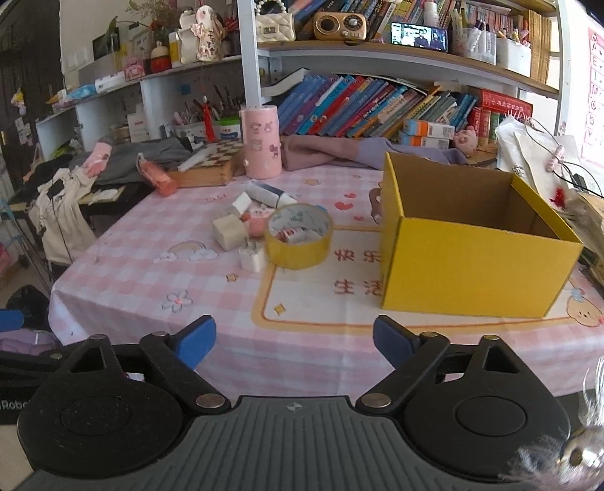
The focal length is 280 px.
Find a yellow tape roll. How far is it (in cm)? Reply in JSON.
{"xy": [290, 256], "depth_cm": 35.5}
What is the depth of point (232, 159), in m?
0.643
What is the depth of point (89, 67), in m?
0.853
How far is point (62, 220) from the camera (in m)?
0.620
